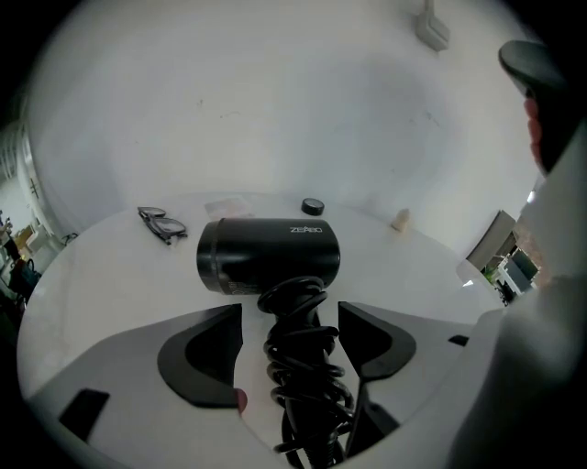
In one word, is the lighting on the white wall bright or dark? Bright
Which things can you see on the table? A black cylindrical device, a coiled black cord, a pair of glasses, a small round black object, a clear plastic-looking item and a small tan object.
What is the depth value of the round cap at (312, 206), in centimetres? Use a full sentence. Seen from the camera, the round cap at (312, 206) lies at a depth of 38.7 cm.
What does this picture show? A wide-angle view from a gripper shows a black cylindrical device with a coiled black cord in front of it on a white table, with a few small items behind.
